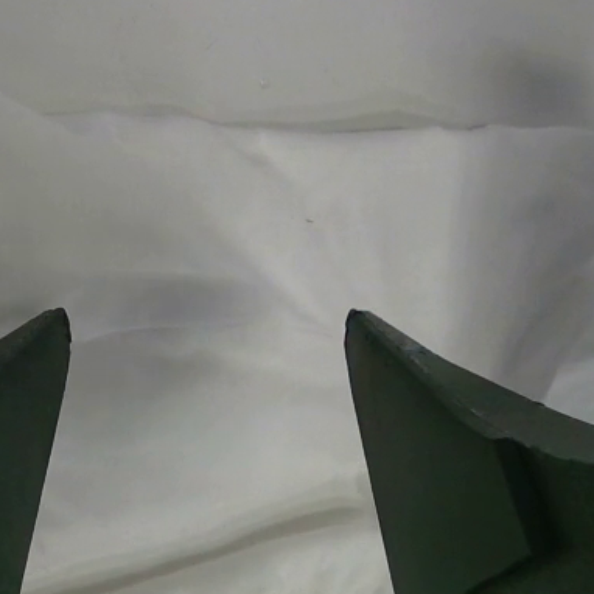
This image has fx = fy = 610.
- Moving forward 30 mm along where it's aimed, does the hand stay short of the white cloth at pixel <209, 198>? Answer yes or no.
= yes
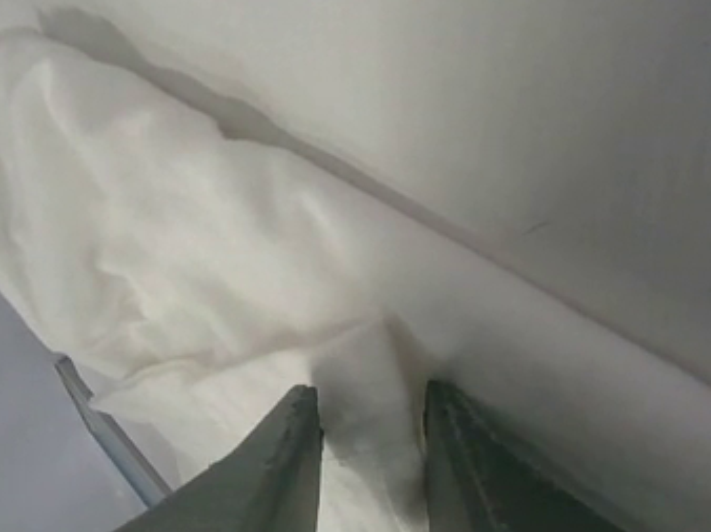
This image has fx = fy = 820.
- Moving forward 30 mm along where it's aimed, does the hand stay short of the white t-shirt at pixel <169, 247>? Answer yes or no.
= yes
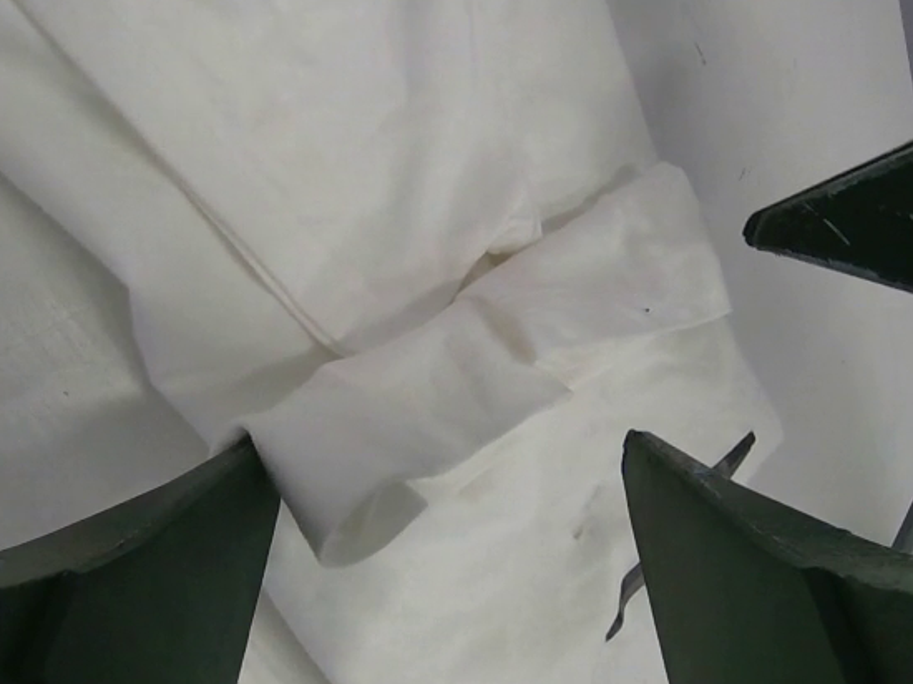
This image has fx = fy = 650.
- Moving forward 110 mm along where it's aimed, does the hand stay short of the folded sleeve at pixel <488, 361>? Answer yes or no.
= no
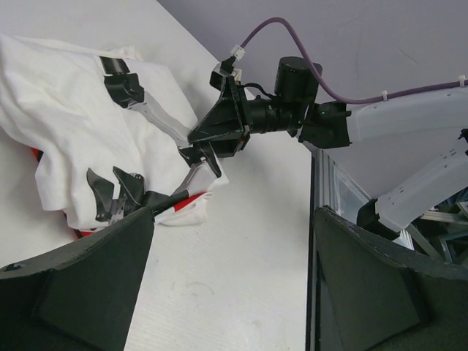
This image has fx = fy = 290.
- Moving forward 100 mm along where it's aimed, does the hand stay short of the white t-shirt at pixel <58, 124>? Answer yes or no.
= yes
